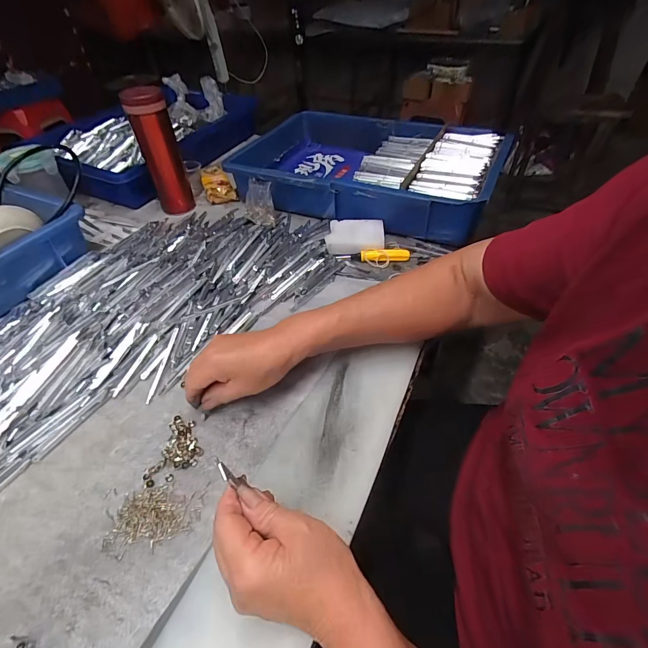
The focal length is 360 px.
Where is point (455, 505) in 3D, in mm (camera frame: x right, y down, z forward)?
(126, 175, 349)

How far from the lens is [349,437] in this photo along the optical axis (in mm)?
330

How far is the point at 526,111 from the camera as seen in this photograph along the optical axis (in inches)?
58.73

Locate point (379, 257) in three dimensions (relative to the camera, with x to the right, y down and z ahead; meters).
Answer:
(0.079, -0.094, 0.510)

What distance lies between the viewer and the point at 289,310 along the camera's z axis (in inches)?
17.91

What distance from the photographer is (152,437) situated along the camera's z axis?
0.348 meters

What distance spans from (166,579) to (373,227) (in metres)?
0.468

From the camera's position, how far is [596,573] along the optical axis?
0.184 metres

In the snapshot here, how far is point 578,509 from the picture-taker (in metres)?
0.207

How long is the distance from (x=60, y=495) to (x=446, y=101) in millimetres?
1592

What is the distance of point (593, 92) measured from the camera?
1.402 meters

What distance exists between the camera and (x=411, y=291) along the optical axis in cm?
34.3

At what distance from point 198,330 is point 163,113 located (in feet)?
1.127

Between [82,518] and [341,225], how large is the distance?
453mm

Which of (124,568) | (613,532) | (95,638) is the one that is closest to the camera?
(613,532)

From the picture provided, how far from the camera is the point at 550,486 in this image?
0.744 ft

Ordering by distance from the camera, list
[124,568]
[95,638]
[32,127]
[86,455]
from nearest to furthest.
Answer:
[95,638] → [124,568] → [86,455] → [32,127]

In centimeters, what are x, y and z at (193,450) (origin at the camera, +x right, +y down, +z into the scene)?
(-12.0, 11.7, 33.3)

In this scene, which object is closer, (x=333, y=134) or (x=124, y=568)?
(x=124, y=568)

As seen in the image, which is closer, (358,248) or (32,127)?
(358,248)

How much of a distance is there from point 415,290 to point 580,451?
0.584 ft

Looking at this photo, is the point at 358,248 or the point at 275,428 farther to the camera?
the point at 358,248

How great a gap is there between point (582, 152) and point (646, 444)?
6.226 ft
